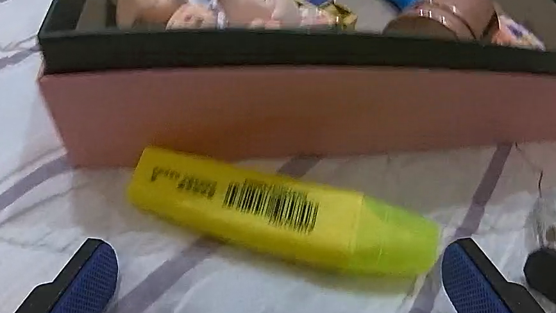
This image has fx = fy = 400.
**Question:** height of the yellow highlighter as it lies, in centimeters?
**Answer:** 1.5 centimetres

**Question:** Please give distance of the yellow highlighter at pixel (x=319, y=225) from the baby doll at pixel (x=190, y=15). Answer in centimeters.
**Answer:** 7.1 centimetres

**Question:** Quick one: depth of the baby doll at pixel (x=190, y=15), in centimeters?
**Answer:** 10.7 centimetres

